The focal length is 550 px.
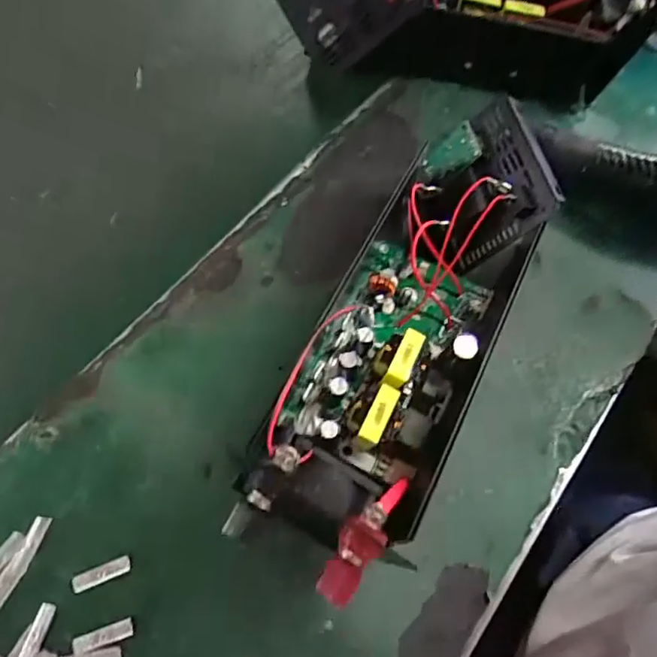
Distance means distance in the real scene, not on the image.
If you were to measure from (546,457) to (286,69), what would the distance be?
0.39 meters

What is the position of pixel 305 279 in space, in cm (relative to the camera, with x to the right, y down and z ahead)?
(-1.6, -3.5, 39.2)

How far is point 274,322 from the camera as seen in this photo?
0.38 m

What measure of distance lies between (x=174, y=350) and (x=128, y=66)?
409 mm

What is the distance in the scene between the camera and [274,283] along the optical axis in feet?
1.27

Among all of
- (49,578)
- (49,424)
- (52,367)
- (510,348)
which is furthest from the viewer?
(52,367)

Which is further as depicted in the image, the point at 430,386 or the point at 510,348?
the point at 510,348

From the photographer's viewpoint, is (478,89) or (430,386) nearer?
(430,386)

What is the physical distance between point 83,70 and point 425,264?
477 mm

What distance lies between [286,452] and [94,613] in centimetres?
15.4

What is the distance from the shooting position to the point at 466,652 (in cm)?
30.7

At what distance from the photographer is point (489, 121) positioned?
37.6cm

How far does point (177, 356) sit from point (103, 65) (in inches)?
16.51

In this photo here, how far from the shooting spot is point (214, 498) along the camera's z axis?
32.0cm

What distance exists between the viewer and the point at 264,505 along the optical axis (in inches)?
9.41

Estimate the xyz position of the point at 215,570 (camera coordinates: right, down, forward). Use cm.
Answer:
(-6.3, 13.4, 30.5)

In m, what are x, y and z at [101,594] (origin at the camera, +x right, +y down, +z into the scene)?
(-0.124, 0.145, 0.301)

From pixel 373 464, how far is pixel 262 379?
0.294 feet

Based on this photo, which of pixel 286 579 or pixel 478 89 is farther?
pixel 478 89

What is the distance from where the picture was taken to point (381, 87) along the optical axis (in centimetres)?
46.5

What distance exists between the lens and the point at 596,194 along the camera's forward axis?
0.41 meters

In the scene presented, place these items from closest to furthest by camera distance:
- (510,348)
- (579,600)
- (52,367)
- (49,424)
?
(49,424) → (510,348) → (579,600) → (52,367)

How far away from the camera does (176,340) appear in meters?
0.36
